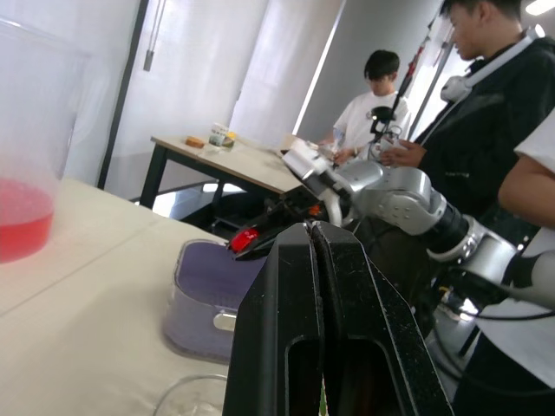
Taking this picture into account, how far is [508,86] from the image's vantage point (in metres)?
0.86

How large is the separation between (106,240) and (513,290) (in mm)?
536

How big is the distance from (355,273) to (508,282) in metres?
0.36

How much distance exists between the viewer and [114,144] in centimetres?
121.4

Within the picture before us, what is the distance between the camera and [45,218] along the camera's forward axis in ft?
1.43

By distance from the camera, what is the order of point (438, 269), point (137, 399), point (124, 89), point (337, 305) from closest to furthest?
point (337, 305), point (137, 399), point (438, 269), point (124, 89)

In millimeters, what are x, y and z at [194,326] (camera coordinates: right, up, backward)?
(-85, -117, -341)

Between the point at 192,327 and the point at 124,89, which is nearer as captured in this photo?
the point at 192,327

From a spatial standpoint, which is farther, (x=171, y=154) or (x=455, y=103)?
(x=171, y=154)

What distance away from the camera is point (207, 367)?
0.35 meters

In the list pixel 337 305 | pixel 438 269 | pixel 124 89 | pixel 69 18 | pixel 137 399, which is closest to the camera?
pixel 337 305

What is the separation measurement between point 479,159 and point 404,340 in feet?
3.14

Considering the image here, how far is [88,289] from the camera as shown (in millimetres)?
408

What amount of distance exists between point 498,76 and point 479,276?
2.481 ft

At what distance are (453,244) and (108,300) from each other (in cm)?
39.4

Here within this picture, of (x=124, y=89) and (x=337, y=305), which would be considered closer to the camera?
(x=337, y=305)

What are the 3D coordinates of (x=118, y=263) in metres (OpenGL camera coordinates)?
(-0.226, -0.076, -0.477)

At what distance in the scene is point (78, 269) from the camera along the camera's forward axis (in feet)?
1.44

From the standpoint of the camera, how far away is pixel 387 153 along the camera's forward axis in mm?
950

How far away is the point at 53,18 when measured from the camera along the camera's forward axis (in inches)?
32.88

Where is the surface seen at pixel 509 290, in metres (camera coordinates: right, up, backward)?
(0.235, -0.083, -0.345)

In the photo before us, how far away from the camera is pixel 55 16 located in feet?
2.76
